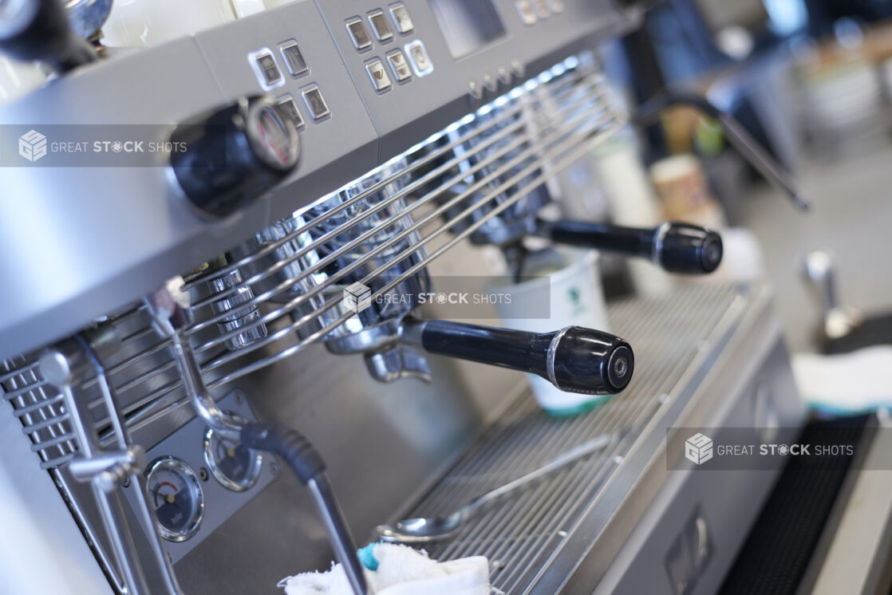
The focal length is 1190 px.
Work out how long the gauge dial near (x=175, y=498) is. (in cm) 4.7 centimetres
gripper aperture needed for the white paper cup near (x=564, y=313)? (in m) 0.073 metres
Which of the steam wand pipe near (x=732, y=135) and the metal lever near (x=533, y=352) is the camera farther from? The steam wand pipe
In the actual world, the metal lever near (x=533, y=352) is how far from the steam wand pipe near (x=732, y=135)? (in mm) 347 millimetres
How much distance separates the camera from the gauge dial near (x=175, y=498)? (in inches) 26.0 inches
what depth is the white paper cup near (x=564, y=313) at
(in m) 0.801 metres
